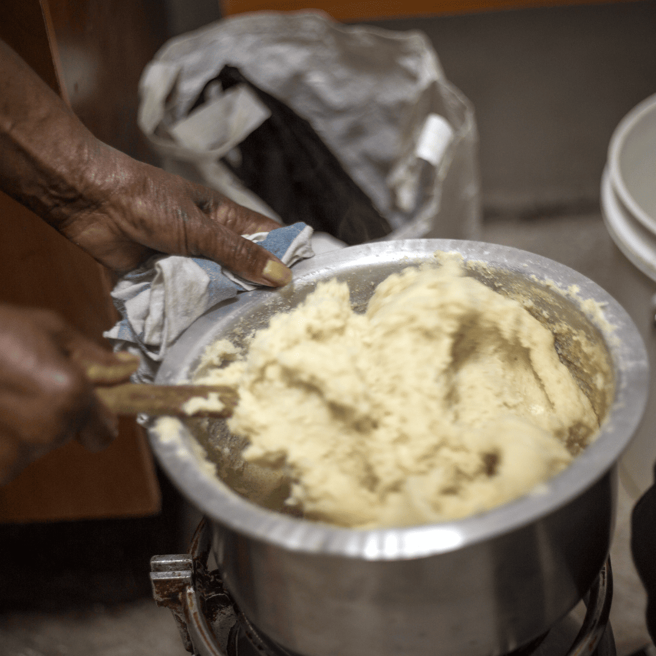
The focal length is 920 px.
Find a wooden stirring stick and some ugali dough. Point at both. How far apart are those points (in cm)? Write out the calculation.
Wooden stirring stick: at (157, 394), depth ≈ 58.3 cm
Ugali dough: at (405, 401), depth ≈ 61.5 cm
Difference in the image plane ≈ 16.1 cm
Depth difference = 61.5 − 58.3 = 3.2 cm
Distance = √(difference in the image plane² + depth difference²) = √(16.1² + 3.2²) = 16.4 cm
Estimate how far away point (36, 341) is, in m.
0.558
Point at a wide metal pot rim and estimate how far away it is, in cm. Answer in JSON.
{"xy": [416, 534], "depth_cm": 50.8}
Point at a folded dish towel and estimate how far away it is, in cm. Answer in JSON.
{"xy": [187, 293], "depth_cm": 66.8}
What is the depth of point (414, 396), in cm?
61.4
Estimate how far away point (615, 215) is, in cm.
97.3
